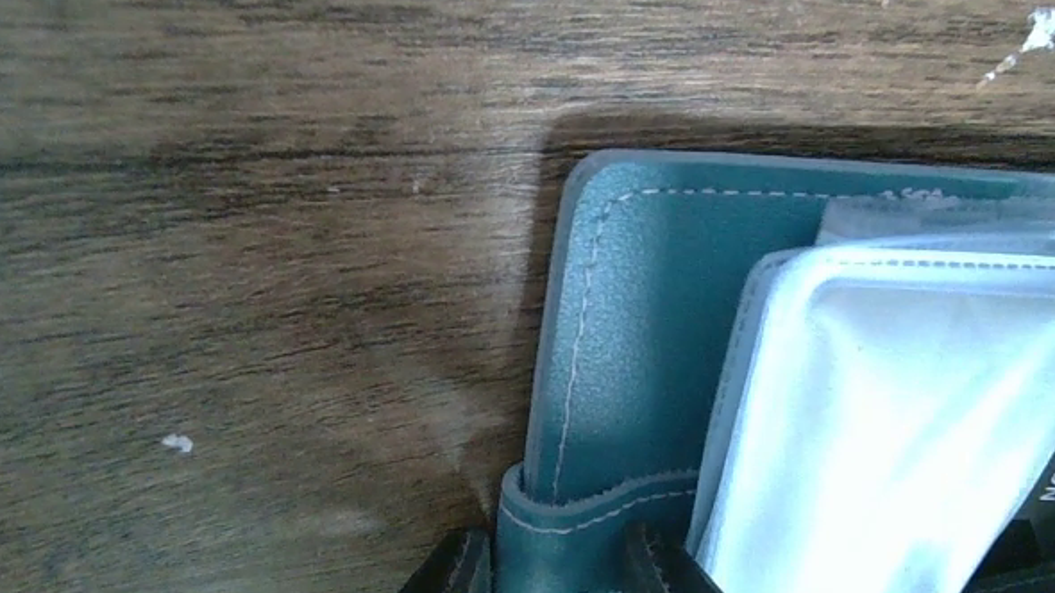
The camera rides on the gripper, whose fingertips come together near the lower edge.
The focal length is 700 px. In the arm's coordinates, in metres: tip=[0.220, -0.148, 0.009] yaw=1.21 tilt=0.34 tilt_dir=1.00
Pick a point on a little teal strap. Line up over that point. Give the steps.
Little teal strap: at (557, 551)
Where the gripper would land: (558, 570)
Gap right in the image ≈ -0.002 m
Gap up in the image ≈ 0.008 m
Image right, in the arm's axes = (cos(yaw), sin(yaw)) = (cos(1.21), sin(1.21)) = (0.353, 0.936)
Image up, in the arm's axes = (-sin(yaw), cos(yaw)) = (-0.936, 0.353)
Move = gap right * image right + gap up * image up = -0.002 * (0.353, 0.936) + 0.008 * (-0.936, 0.353) = (-0.008, 0.001) m
Target = tip + move = (0.220, -0.148) + (-0.008, 0.001) = (0.212, -0.147) m
Distance to move = sqrt((-0.008)^2 + 0.001^2) = 0.008 m
Lined up before the move (within 0.02 m)? 0.008 < 0.02, so yes
